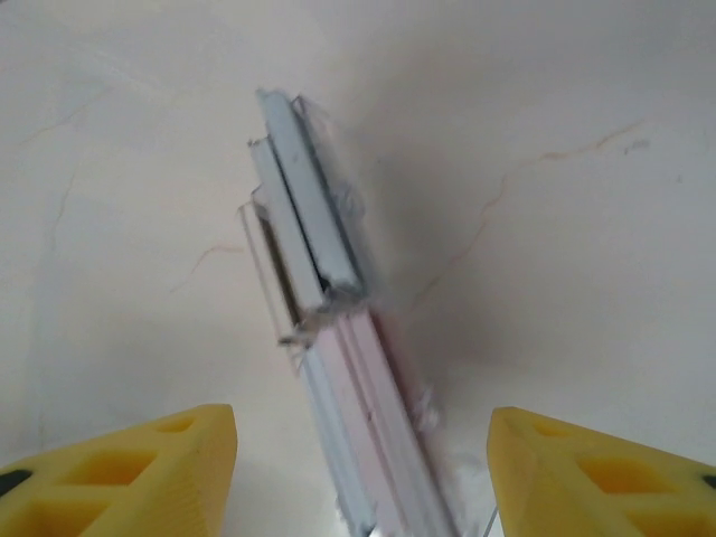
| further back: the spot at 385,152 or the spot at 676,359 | the spot at 385,152 |
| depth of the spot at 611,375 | 22 cm |
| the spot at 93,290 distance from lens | 42 cm |
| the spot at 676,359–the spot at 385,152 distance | 20 cm |
